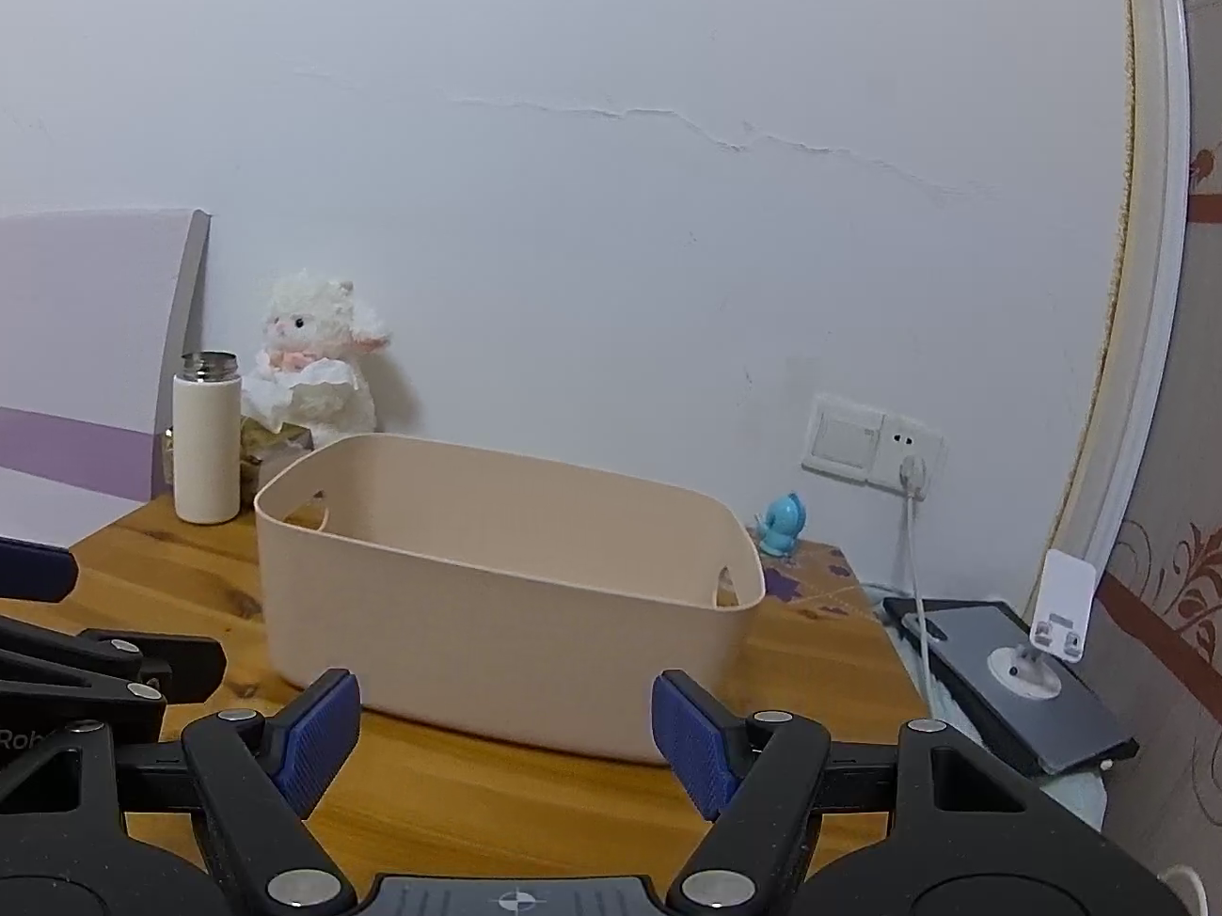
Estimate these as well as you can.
Would a person carrying the blue figurine over to the beige bin near x=512, y=597 have to move it toward the right or the left side of the photo?
left
To end up at the blue figurine, does the beige bin near x=512, y=597 have to move farther from the camera or closer to it?
farther
Does the width of the beige bin near x=512, y=597 fall short of 0.2m? Return a boolean.
false
